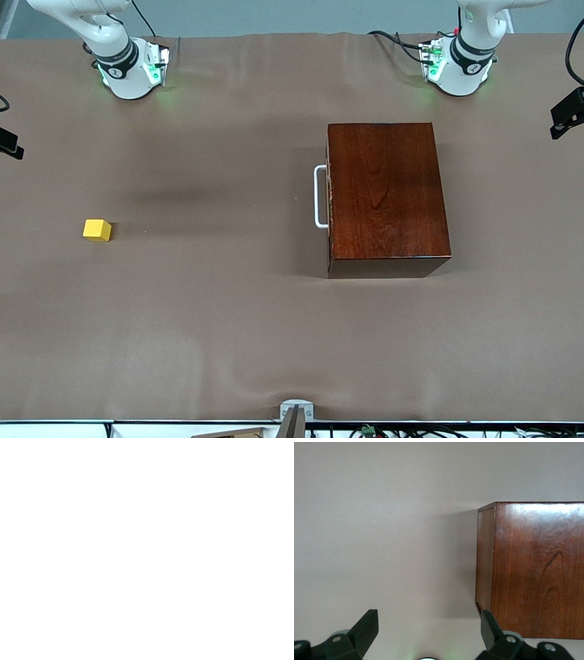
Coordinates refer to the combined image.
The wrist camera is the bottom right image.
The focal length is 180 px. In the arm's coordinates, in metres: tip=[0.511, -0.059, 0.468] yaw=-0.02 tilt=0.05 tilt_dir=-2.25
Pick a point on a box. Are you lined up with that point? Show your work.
Box: at (533, 569)
Where the gripper would land: (441, 553)
Gap right in the image ≈ 0.228 m
Gap up in the image ≈ -0.015 m
Image right, in the arm's axes = (cos(yaw), sin(yaw)) = (cos(-0.02), sin(-0.02)) = (1.000, -0.020)
Image up, in the arm's axes = (-sin(yaw), cos(yaw)) = (0.020, 1.000)
Move = gap right × image right + gap up × image up = 0.228 × (1.000, -0.020) + (-0.015) × (0.020, 1.000) = (0.228, -0.020) m
New position = tip + move = (0.511, -0.059) + (0.228, -0.020) = (0.739, -0.079) m
Length of the move = √(0.228² + (-0.020)²) = 0.229 m
Lined up (within 0.02 m)? 0.229 ≥ 0.02, so no
